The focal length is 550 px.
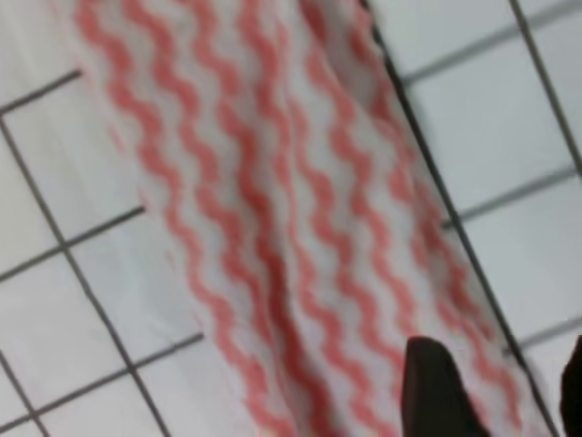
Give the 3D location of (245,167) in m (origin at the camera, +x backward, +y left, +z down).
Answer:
(-0.203, 0.013, -0.024)

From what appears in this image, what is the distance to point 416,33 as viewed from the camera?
18.8 centimetres

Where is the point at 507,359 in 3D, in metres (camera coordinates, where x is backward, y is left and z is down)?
(-0.210, -0.085, 0.047)

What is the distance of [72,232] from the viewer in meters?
0.204

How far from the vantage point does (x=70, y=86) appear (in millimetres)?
197

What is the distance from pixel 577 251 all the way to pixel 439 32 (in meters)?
0.091

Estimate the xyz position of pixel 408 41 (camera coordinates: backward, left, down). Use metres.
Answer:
(-0.188, -0.043, -0.065)

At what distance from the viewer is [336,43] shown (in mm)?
194

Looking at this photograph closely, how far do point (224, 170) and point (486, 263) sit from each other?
10.0cm

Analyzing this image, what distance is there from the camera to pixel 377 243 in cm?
20.2

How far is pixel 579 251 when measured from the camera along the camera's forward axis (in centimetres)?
19.7

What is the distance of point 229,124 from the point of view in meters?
0.200

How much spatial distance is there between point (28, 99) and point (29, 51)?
0.054ft

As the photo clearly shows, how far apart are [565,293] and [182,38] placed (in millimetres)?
164

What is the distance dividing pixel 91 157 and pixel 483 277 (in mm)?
148

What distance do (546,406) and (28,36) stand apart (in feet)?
0.763

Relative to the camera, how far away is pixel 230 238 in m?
0.205

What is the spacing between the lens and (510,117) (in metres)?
0.190
